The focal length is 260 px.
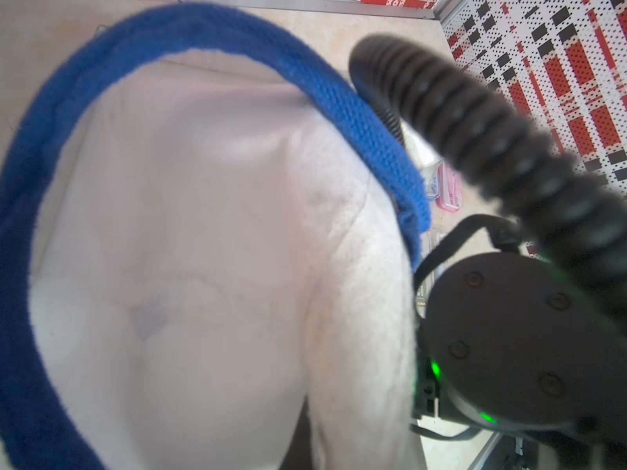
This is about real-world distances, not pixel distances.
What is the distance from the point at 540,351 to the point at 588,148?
2.031 ft

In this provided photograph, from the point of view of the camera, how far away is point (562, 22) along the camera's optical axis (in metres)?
0.448

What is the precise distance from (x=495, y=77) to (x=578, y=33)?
5.50 inches

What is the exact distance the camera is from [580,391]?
77mm

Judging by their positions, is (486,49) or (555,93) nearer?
(555,93)

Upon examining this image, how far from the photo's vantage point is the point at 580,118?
1.529 ft

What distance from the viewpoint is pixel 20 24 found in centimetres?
27.5

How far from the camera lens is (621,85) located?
0.411 m

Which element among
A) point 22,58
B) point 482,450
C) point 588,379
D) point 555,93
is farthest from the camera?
point 555,93

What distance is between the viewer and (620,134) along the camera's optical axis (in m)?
0.429

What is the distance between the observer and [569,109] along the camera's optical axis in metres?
0.473

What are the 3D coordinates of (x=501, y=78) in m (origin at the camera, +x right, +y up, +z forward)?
(0.411, 0.322, 0.549)

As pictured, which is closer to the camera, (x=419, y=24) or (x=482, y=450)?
(x=482, y=450)

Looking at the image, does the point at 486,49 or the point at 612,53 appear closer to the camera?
the point at 612,53

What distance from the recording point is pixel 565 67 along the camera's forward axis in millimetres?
461

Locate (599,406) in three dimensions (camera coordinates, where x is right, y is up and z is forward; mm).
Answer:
(85, -48, 74)

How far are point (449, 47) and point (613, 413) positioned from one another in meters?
0.705

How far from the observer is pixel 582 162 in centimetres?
48.2

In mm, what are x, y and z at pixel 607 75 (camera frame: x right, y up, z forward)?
(506, 257, 420)

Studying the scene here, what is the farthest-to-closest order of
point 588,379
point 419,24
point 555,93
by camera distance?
point 419,24, point 555,93, point 588,379

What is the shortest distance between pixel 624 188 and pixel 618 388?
2.016 feet

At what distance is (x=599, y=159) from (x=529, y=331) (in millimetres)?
613
